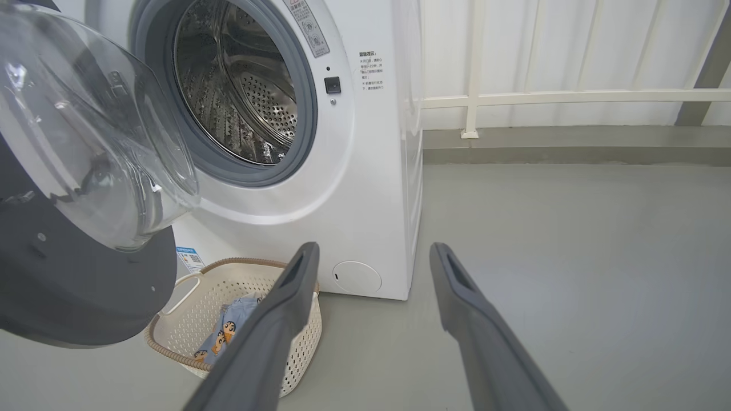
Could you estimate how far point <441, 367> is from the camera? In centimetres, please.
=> 46.9 centimetres
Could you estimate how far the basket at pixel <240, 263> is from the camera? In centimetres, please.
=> 59.8 centimetres
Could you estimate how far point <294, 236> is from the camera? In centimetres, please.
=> 54.7 centimetres
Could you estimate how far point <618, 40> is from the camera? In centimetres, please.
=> 86.0 centimetres
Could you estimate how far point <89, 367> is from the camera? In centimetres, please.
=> 55.9 centimetres
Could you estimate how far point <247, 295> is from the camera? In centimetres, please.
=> 58.9 centimetres
